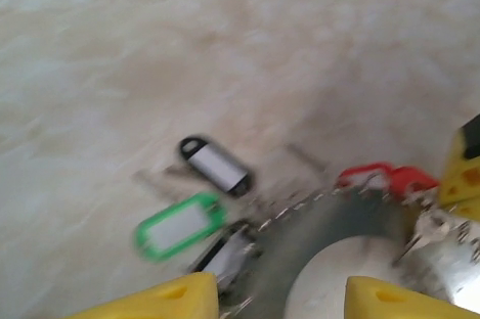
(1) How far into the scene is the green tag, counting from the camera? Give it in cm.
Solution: 20.8cm
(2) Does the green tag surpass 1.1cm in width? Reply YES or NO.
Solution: YES
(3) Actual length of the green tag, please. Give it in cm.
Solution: 4.7cm
